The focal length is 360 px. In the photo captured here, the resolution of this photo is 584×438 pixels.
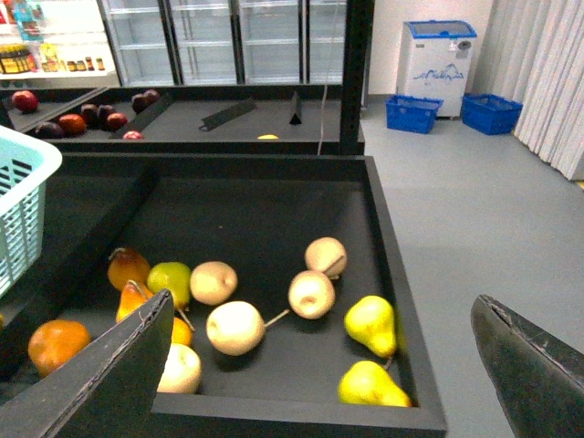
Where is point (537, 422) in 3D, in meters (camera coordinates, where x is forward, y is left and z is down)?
(0.077, -0.052, 0.043)

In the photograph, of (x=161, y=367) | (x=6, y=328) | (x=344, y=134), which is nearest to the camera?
(x=161, y=367)

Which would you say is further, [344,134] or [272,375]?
[344,134]

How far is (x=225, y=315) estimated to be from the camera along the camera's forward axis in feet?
1.755

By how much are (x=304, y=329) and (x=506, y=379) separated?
1.702ft

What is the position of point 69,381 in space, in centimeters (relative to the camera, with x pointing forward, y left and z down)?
(6.6, 4.1, 2.9)

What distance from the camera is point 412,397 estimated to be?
428mm

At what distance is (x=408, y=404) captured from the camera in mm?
428

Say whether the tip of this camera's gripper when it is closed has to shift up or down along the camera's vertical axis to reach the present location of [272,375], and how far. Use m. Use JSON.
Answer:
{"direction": "down", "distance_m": 0.194}

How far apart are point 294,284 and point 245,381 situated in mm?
171

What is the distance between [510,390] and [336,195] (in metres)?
0.874

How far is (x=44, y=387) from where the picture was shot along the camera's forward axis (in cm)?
6.5

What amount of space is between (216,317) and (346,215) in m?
0.448

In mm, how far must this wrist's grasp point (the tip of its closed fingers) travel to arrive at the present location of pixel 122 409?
53

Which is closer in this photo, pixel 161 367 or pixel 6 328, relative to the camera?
pixel 161 367

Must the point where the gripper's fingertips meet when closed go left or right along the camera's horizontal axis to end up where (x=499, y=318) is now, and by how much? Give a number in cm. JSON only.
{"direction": "right", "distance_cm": 4.2}

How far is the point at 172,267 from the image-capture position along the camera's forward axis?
62.4 cm

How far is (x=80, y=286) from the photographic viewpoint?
67.4 centimetres

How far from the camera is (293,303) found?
1.944 ft

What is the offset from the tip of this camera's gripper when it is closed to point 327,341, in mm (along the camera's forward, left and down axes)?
(465, -46, 162)

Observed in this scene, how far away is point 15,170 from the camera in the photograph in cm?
57.0

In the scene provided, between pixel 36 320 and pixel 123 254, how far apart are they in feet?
0.524

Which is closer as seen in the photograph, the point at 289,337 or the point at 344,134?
the point at 289,337

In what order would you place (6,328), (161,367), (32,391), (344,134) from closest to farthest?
(32,391) → (161,367) → (6,328) → (344,134)

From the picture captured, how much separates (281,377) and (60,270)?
420 mm

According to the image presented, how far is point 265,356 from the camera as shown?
54.3 centimetres

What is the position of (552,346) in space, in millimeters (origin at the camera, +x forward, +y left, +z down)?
(76, -55, 26)
